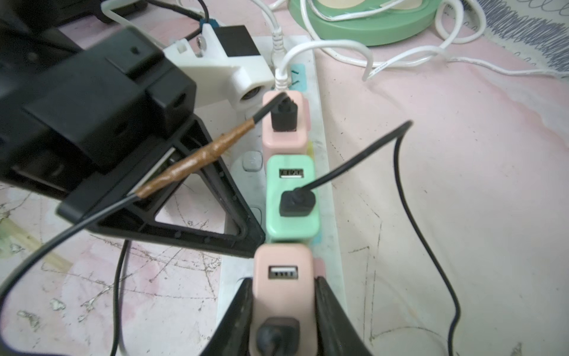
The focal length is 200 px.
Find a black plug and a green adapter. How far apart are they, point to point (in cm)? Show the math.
Black plug: pixel (297, 204), depth ~ 8.6 cm
Green adapter: pixel (291, 169), depth ~ 10.2 cm
Offset in the image plane ~ 1.5 cm
Depth offset = 10.2 - 8.6 = 1.6 cm
Total distance = sqrt(offset in the image plane**2 + depth offset**2) = sqrt(1.5**2 + 1.6**2) = 2.2 cm
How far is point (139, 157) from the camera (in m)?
0.09
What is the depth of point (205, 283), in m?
0.15
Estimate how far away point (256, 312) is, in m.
0.08
